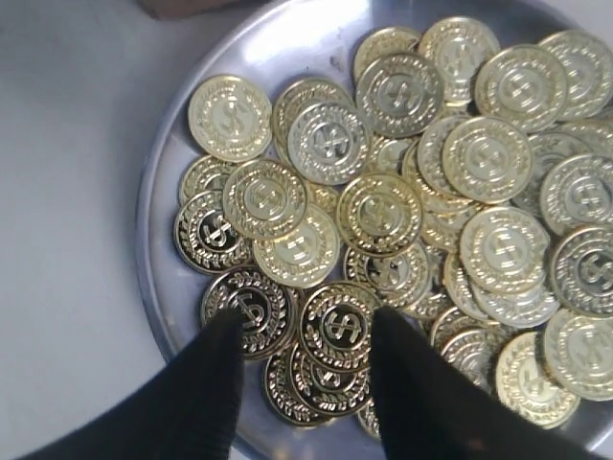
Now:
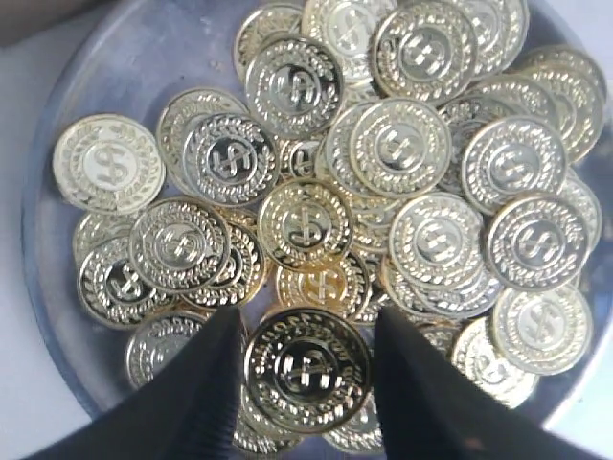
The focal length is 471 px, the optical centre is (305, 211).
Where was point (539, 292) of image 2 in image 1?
[593, 319]
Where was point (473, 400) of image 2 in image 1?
on the gripper
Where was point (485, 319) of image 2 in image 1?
[536, 333]
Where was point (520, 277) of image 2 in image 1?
[578, 298]
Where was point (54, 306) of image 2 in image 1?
[153, 230]
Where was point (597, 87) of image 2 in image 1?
out of view
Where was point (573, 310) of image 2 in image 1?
out of view
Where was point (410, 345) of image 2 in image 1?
on the gripper
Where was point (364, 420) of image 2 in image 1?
hidden
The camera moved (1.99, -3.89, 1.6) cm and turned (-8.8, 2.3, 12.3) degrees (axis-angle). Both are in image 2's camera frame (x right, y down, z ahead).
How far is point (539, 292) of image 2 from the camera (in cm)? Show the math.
Match in image 1: (593, 319)
Lens distortion: small
Without the rotation = (593, 319) rotated by (8.8, -2.3, -12.3) degrees = (572, 185)
Disparity in y = 185 − 292 = -107 px
Pixels from centre = 185 − 211 = -26 px
Depth = (focal length × move down − pixels from centre × move ahead) / disparity = (471 × (-3.89) − (-26) × 1.6) / (-107) = (-1832.19 − (-41.6)) / (-107) = -1790.59 / (-107) = 16.7 cm
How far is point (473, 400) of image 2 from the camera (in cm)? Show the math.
Match in image 1: it moves with the camera, so can't triangulate
Depth by eye ≈ 7.7 cm
